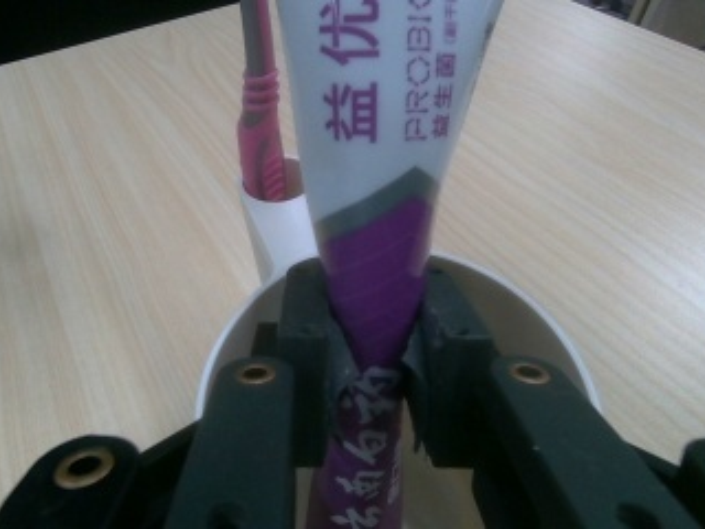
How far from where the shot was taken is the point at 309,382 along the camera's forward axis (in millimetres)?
73

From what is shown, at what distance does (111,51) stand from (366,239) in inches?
16.16

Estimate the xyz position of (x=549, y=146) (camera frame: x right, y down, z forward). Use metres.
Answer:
(0.123, -0.074, 0.310)

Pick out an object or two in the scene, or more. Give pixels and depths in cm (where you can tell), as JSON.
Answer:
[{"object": "white cup", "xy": [525, 320], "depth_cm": 9.3}, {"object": "white-and-purple toothpaste tube", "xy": [382, 166]}]

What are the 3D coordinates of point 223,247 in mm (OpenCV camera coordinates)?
(-68, -9, 247)

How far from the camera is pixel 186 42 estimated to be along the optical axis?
39.5 centimetres

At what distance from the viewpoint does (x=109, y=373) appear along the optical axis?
199 mm

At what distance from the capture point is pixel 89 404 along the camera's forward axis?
0.621 ft

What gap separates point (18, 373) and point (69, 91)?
240 mm

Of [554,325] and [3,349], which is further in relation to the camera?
[3,349]

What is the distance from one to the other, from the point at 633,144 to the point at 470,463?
30.2 centimetres

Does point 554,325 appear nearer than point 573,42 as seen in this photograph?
Yes

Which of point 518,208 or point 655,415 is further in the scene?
point 518,208

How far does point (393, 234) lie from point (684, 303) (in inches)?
8.58

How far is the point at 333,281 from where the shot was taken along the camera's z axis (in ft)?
0.261

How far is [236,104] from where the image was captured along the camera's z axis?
336 mm

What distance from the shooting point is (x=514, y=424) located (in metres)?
0.061

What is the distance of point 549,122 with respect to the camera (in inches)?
12.86
